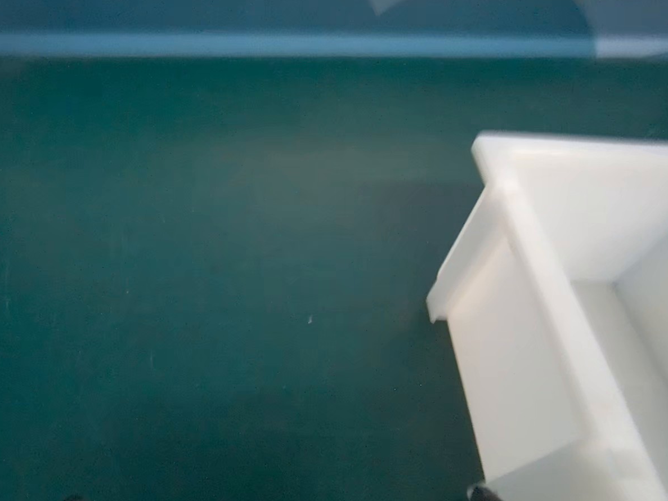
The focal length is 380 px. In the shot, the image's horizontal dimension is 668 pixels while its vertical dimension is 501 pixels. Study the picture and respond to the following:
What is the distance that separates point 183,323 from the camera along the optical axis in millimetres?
180

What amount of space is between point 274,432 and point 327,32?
339 millimetres

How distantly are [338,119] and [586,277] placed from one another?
0.186 metres

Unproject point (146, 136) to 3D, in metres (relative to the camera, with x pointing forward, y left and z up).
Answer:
(0.262, 0.138, 0.077)

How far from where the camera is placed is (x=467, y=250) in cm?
17.1

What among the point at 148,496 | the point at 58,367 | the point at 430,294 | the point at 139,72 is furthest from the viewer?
the point at 139,72

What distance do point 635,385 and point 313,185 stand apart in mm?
190

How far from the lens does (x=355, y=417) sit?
167 millimetres

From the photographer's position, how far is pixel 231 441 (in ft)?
0.499

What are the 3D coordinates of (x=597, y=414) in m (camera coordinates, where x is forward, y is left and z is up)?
(0.099, -0.062, -0.037)

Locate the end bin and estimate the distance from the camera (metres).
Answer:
(561,338), 0.111 metres

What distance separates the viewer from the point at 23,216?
20.5cm

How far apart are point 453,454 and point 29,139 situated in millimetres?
320

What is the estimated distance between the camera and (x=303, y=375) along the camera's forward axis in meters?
0.175

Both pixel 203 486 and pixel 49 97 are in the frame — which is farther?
pixel 49 97

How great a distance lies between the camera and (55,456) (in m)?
0.136

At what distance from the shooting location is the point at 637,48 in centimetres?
43.8

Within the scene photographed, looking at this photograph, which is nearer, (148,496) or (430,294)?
(148,496)
